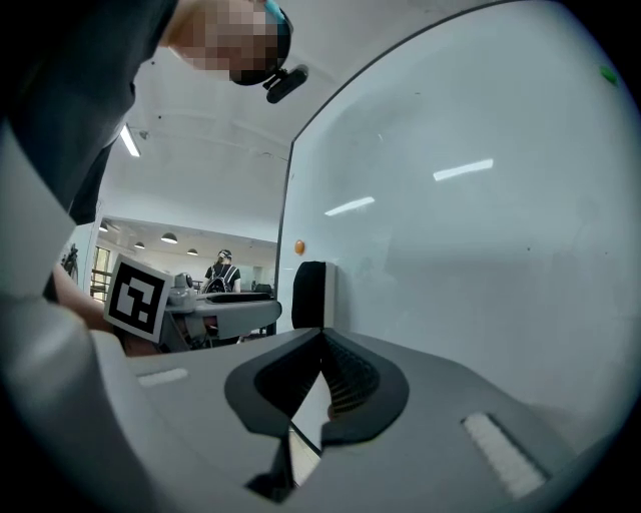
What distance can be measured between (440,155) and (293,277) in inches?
12.91

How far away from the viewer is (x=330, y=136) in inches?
12.29

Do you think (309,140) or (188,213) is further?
(188,213)

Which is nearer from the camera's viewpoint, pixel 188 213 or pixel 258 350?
pixel 258 350

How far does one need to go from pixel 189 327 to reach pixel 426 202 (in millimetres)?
280

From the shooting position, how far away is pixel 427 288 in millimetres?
128

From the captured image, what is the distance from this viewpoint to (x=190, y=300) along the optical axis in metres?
0.123

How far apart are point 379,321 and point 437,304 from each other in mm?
69

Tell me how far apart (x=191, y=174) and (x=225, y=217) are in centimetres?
144.4

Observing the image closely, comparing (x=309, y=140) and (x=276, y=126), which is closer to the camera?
(x=309, y=140)

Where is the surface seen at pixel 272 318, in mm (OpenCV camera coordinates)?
(-61, 81, 174)

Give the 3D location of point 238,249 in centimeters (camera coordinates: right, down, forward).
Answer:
(-255.2, -8.7, 427.0)

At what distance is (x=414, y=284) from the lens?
139 millimetres

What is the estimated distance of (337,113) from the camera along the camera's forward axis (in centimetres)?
30.7

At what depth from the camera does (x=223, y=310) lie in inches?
5.43

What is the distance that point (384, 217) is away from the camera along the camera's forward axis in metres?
0.179

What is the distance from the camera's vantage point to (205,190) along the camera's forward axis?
3084mm

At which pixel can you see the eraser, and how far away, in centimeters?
[308,295], 21.5 centimeters
